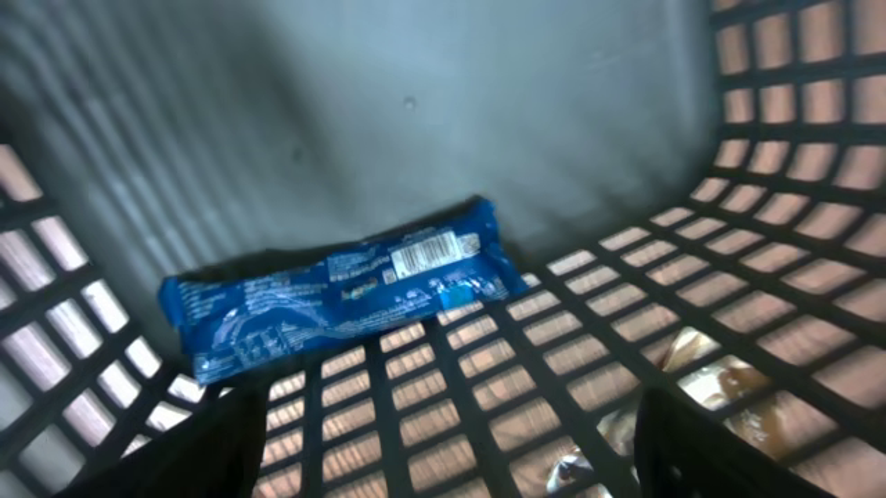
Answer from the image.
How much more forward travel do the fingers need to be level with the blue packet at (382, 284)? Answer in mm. ~139 millimetres
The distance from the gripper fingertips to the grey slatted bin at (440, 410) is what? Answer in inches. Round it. ~4 inches
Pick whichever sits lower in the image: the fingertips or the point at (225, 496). the point at (225, 496)
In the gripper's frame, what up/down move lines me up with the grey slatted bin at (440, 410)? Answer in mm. down by 79 millimetres
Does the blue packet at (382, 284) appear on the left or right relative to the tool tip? left
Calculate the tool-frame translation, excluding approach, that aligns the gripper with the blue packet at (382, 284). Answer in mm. left by 33 millimetres / down by 51 millimetres
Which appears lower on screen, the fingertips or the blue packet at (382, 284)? the fingertips
